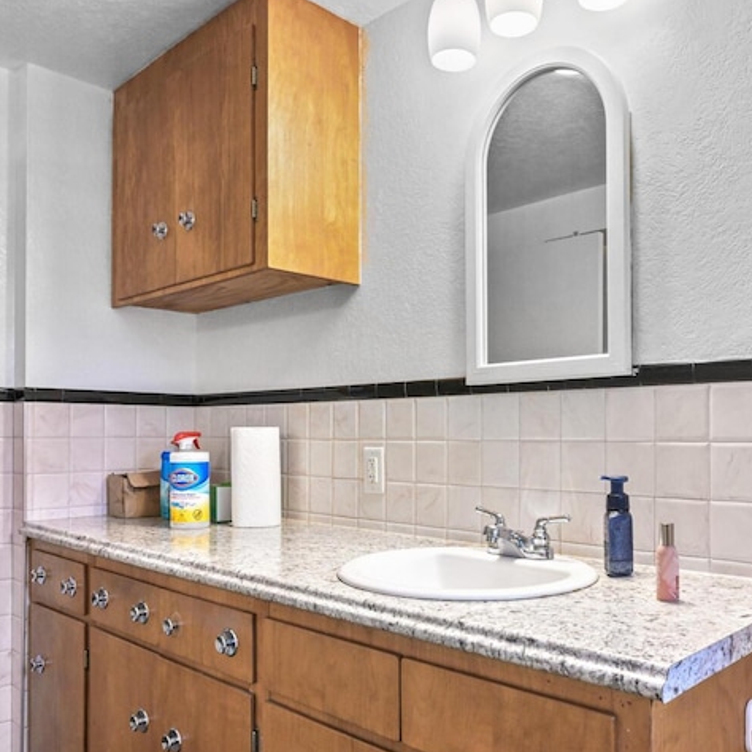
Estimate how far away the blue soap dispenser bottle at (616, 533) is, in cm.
144.7
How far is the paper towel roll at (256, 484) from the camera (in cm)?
219.7
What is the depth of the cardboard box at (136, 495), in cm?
249.0
